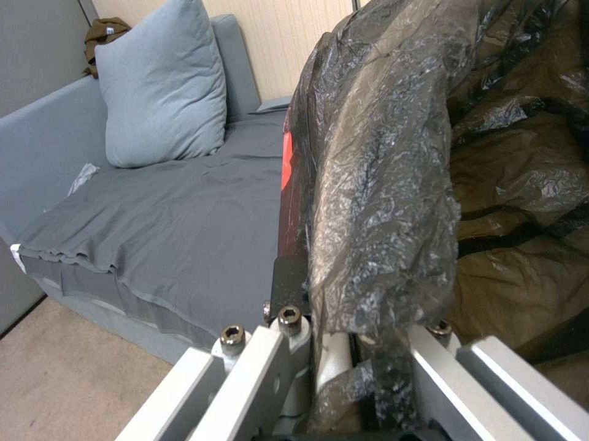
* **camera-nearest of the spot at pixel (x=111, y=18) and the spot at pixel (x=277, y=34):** the spot at pixel (x=277, y=34)
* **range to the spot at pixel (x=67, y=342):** 1.027 m
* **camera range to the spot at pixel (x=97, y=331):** 1.020 m
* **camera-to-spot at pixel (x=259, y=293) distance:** 0.477 m
